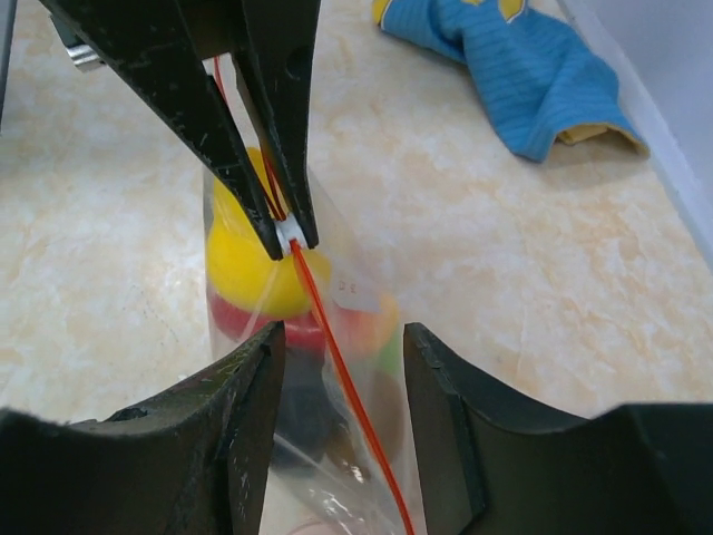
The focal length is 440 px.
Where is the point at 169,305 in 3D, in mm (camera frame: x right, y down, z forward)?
(-164, 31, 383)

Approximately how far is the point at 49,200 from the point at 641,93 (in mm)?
695

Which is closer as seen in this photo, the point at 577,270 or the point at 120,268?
the point at 120,268

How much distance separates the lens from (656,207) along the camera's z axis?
0.484m

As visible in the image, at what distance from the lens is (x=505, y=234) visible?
449 mm

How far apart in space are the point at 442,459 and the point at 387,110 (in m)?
0.467

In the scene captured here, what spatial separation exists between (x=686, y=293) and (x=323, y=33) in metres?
0.507

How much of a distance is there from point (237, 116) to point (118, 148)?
5.13 inches

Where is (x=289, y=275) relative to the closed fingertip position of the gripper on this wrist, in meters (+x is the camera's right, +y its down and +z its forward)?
(-0.026, -0.018, 0.041)

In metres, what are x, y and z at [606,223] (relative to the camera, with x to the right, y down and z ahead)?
(0.271, -0.051, 0.468)

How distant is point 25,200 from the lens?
41.1 cm

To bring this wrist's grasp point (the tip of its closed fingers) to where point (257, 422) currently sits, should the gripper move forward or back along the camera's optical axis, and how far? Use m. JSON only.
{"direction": "back", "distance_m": 0.041}

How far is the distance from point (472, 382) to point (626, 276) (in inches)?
17.00

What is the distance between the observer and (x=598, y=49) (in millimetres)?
593

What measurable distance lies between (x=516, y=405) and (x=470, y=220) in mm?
390

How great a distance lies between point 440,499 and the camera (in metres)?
0.094

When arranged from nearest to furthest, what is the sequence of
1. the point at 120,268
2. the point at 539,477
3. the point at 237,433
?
the point at 539,477 → the point at 237,433 → the point at 120,268

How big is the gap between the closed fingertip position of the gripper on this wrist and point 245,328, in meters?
0.076

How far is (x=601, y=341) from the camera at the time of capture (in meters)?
0.411

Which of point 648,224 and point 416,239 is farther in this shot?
point 648,224

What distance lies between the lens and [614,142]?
0.518 metres

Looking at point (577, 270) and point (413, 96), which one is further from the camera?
point (413, 96)

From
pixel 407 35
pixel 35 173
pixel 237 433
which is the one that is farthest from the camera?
pixel 407 35

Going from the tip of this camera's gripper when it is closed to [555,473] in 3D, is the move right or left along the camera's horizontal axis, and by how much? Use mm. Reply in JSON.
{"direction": "right", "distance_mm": 26}

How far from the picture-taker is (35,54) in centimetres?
48.5

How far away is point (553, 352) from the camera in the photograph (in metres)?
0.402

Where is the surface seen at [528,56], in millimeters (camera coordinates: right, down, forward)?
(184, -230, 463)
